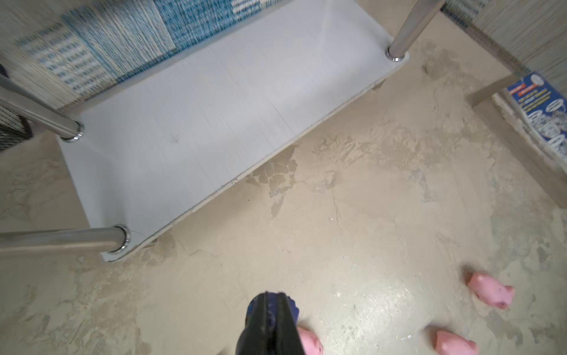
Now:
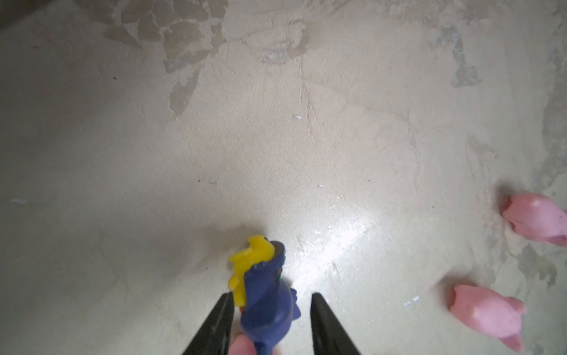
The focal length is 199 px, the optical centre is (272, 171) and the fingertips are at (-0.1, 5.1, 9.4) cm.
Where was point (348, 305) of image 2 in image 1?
[363, 332]
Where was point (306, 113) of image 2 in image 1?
[335, 217]
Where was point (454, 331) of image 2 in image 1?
out of view
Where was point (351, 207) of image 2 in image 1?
[363, 271]
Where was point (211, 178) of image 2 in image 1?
[288, 249]
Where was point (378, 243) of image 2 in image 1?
[381, 295]
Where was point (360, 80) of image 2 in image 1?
[364, 200]
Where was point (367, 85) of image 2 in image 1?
[368, 202]
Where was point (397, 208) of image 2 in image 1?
[391, 274]
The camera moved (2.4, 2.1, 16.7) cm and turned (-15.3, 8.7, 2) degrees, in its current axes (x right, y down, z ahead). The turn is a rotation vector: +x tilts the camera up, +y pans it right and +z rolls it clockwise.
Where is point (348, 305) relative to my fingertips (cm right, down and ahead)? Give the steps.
In image 1: (363, 332)
Lens distortion: small, but non-square pixels can throw off triangulation
Depth by eye: about 15.4 cm
Right of the camera: about 5.9 cm
Down from the camera: about 9.7 cm
From the fingertips = (right, down, depth) - fingertips = (5.9, 9.7, 15.4) - (-0.1, 5.1, 9.4) = (6.0, 4.6, 6.0) cm
Is that point where the fingertips would close? no
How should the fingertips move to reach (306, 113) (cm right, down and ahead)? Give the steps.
In image 1: (335, 217)
Lens distortion: small, but non-square pixels can throw off triangulation
Depth by eye: about 15.5 cm
Right of the camera: about 2.6 cm
Down from the camera: about -4.2 cm
From the fingertips = (right, down, depth) - fingertips = (2.6, -4.2, 15.5) - (-0.1, 5.1, 9.4) = (2.7, -9.3, 6.1) cm
Is that point where the fingertips would close? no
